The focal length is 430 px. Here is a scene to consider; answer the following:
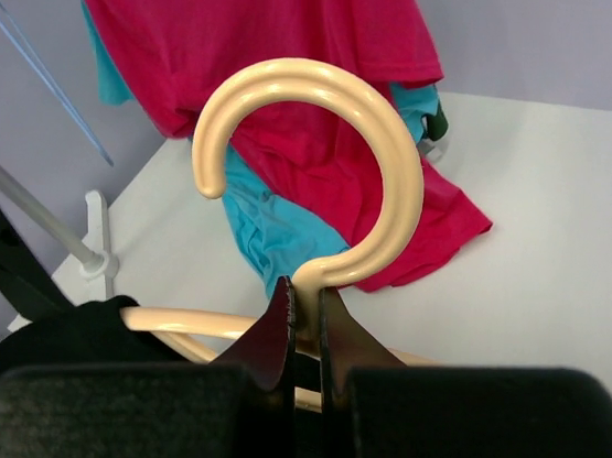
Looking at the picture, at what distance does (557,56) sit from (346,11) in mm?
392

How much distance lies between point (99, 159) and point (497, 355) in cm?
75.9

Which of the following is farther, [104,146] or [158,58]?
[104,146]

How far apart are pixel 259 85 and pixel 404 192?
0.044 metres

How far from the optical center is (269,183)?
25.96 inches

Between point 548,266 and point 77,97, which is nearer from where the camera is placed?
point 548,266

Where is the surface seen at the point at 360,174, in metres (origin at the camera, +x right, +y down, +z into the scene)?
(0.077, -0.077, 0.613)

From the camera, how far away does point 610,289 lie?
510mm

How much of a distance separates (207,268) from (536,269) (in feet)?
1.554

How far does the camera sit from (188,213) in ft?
2.527

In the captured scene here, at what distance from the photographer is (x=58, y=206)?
78.8cm

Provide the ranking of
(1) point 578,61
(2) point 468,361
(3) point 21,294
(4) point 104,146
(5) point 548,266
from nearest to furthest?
(3) point 21,294, (2) point 468,361, (5) point 548,266, (1) point 578,61, (4) point 104,146

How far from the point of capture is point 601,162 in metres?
0.616

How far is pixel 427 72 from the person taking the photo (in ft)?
1.581

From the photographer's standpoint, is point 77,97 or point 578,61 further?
point 77,97

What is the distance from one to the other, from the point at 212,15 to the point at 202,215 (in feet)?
1.119

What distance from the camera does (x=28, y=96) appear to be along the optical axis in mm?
694

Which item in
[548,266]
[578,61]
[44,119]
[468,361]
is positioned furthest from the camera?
[44,119]

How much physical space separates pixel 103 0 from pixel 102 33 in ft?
0.137

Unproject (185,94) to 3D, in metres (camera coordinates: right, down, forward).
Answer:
(-0.165, -0.186, 0.598)

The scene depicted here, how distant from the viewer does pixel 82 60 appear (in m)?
0.753

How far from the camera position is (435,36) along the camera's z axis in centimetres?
70.9

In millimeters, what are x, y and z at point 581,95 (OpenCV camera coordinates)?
(436, -212, 670)
